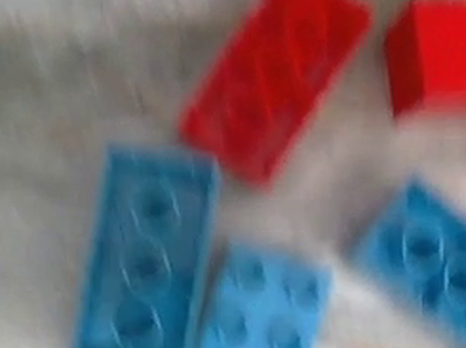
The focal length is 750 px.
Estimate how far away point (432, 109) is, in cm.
24.1
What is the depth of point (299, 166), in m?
0.24
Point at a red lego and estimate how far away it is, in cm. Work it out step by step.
Location: (286, 56)
Edges: (228, 42), (319, 101)
Size in pixels = sqrt((319 - 228)^2 + (101 - 42)^2) = 108 px
Real size ≈ 3.2 cm
Depth = focal length * real size / size in pixels = 750 * 3.2 / 108 = 22.2 cm
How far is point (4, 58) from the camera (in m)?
0.23
